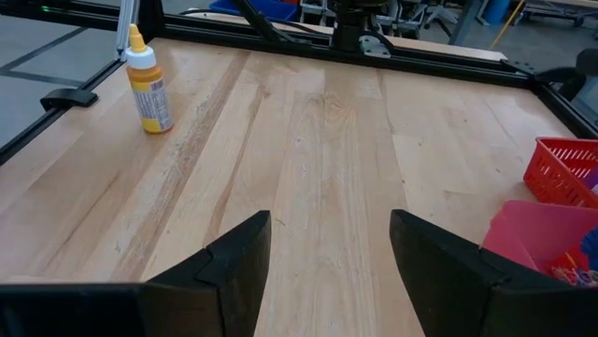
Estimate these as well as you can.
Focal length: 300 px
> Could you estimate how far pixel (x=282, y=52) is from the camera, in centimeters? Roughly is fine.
57 cm, roughly.
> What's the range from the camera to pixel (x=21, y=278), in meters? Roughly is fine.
Somewhere near 0.23 m.
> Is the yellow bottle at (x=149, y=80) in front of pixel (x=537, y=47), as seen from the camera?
yep
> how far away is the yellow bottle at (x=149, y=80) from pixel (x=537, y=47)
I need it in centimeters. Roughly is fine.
roughly 429 cm
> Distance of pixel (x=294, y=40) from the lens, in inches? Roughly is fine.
The depth is 22 in.
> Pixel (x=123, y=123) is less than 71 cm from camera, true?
yep
